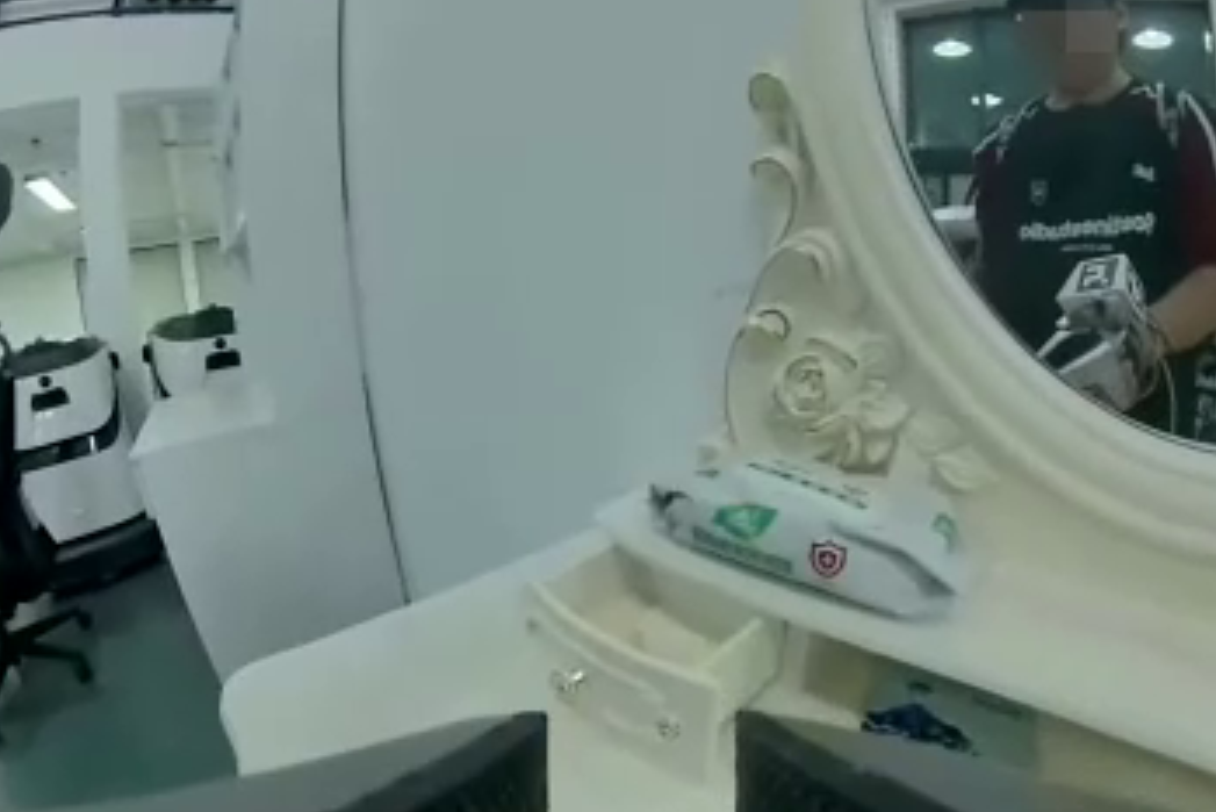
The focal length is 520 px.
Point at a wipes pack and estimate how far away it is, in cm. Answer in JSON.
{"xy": [803, 534], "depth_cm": 26.9}
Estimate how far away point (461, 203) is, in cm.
75.1
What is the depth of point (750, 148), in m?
0.384
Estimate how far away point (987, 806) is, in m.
0.061
